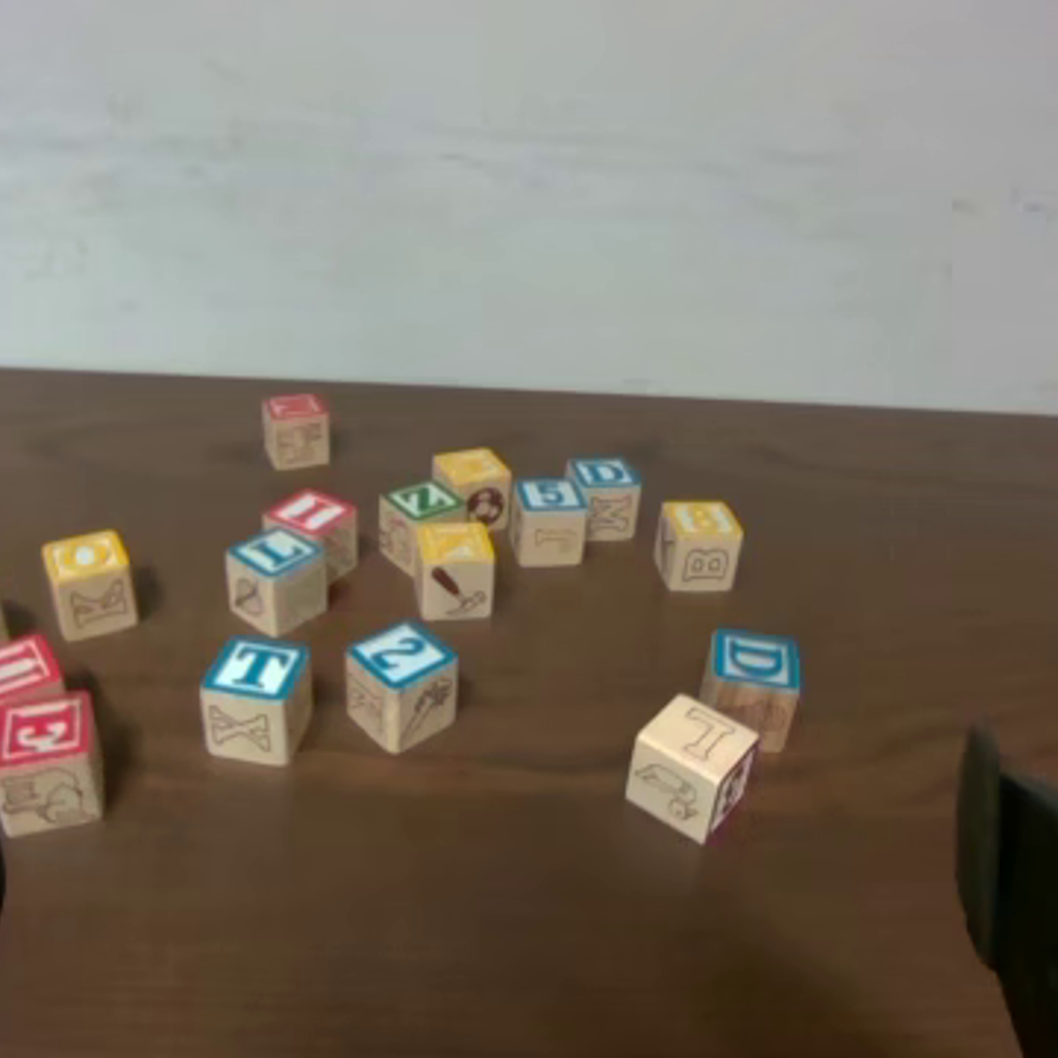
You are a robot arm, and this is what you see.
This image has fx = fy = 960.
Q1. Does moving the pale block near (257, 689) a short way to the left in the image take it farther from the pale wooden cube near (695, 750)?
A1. yes

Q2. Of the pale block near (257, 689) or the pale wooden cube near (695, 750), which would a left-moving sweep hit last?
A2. the pale block

